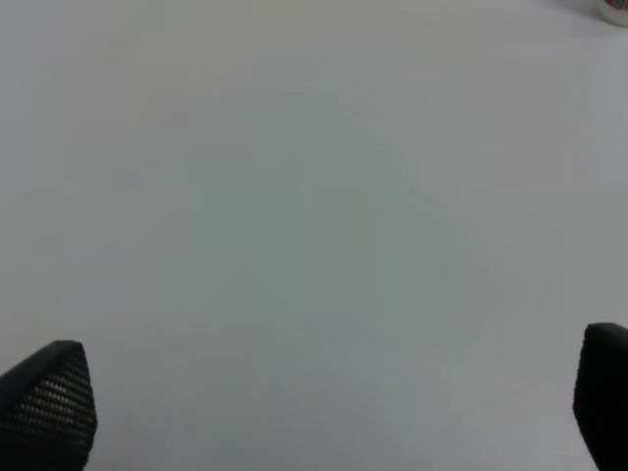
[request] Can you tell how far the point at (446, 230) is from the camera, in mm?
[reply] About 426 mm
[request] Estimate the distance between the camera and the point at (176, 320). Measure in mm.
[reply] About 387 mm
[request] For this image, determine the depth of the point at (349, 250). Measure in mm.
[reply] About 416 mm
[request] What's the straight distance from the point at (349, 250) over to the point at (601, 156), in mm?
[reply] About 212 mm
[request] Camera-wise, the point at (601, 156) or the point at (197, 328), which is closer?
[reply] The point at (197, 328)
